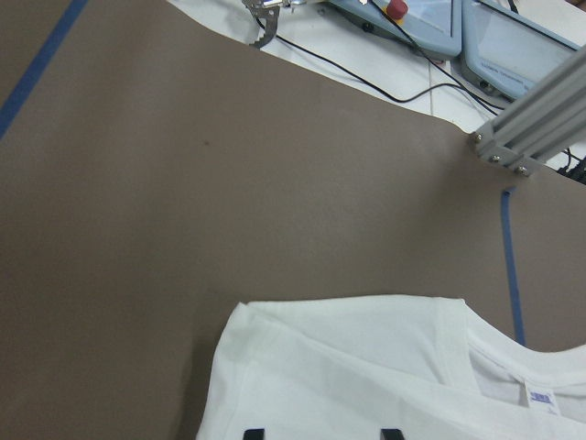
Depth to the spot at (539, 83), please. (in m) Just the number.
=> 0.359
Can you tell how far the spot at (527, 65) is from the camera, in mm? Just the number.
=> 712
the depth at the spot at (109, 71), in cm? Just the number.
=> 30.2
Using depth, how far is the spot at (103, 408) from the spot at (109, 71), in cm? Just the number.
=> 22.2
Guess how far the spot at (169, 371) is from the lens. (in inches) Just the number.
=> 9.1
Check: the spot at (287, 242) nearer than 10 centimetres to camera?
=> No.
